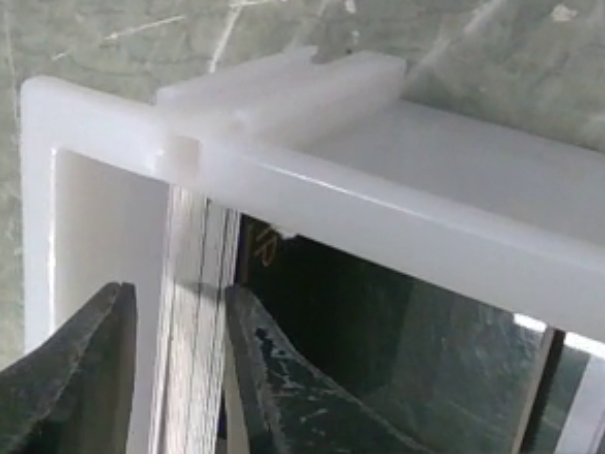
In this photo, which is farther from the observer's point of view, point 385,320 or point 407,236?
point 385,320

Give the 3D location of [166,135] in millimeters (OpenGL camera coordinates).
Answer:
(-23, 15, -133)

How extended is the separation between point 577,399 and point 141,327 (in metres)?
0.094

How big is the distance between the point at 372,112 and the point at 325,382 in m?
0.088

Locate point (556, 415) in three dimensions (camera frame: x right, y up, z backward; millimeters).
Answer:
(55, -41, -184)

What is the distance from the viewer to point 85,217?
0.505 feet

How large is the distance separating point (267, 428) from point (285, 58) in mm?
118

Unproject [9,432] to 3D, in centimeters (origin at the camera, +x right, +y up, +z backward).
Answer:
(-3.0, -2.1, -7.9)

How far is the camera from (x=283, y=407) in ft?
0.298

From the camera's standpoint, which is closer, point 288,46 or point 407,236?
point 407,236

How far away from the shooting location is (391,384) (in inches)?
7.90

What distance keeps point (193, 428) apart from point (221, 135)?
0.216 feet

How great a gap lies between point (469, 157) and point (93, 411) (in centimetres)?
8.8

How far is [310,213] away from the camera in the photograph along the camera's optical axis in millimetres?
125

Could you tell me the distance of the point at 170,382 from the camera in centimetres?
15.9

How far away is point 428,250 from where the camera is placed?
118 millimetres

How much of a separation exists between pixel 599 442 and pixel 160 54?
0.141 m

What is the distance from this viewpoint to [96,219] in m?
0.154

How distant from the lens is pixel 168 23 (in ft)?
0.691

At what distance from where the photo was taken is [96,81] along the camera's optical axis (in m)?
0.229
